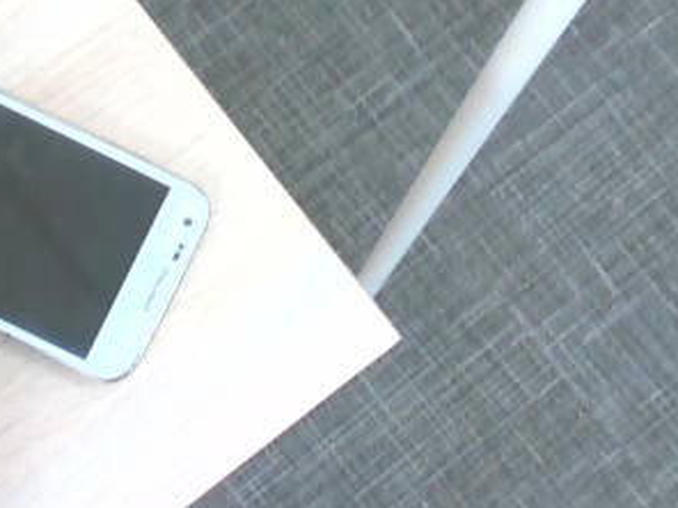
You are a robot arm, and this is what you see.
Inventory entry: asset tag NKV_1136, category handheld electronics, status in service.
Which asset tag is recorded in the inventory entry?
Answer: NKV_1136
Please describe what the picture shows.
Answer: The picture shows a white smartphone lying near the corner of a pale wooden surface, with a whitish pole and a grey patterned floor beyond it.
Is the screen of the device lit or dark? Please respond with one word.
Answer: Dark
I need to know: is point [221, 3] nearer the camera than the phone at pixel [26, 207] is? Write 1 for yes and 0 for no.
Answer: 0
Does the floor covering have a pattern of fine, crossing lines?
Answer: Yes, it does.
